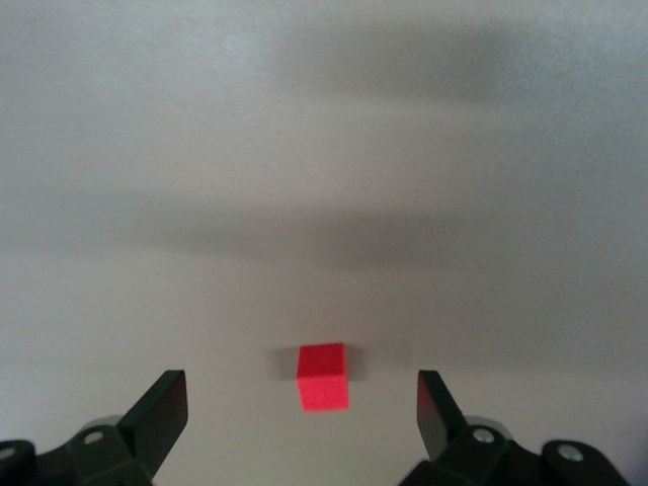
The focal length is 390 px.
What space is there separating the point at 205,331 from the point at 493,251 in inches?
8.31

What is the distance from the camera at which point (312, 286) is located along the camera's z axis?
270 millimetres

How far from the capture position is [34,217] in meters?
0.253

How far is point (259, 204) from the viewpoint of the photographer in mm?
244

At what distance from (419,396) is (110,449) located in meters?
0.102

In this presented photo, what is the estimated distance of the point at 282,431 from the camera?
1.111 ft

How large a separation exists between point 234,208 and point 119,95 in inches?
3.46

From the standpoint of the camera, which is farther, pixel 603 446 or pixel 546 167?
pixel 603 446

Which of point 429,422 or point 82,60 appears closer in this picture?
point 429,422

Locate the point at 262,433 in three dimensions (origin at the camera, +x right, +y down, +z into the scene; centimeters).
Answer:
(-5.6, 16.3, 34.1)

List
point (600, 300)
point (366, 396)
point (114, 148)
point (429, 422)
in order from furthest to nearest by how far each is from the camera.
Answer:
1. point (366, 396)
2. point (600, 300)
3. point (114, 148)
4. point (429, 422)

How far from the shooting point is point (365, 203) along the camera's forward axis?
9.50 inches

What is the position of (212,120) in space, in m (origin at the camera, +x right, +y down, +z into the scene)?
(-0.065, -0.072, 0.222)

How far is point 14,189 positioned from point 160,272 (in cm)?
10.1

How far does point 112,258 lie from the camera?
26.6cm

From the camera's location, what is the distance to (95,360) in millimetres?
309

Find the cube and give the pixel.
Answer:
(322, 376)

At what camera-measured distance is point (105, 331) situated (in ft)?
0.969
